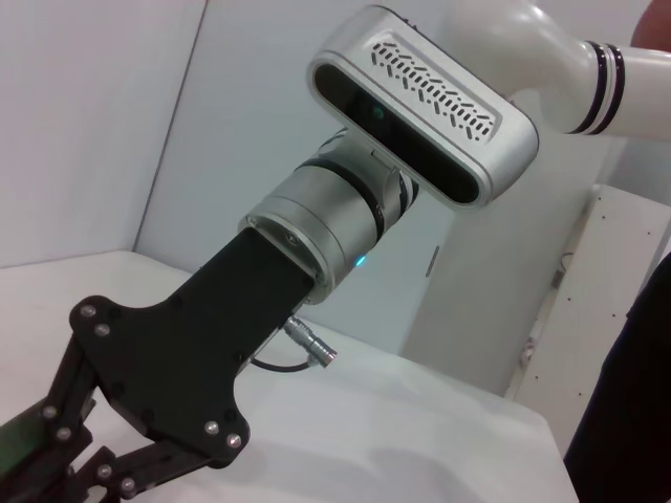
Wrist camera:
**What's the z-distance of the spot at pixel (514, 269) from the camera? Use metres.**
Roughly 1.833 m from the viewpoint.

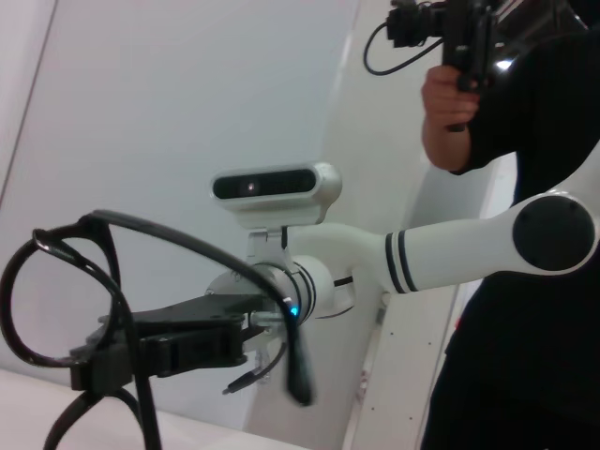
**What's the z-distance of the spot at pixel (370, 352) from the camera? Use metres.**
Roughly 1.877 m from the viewpoint.

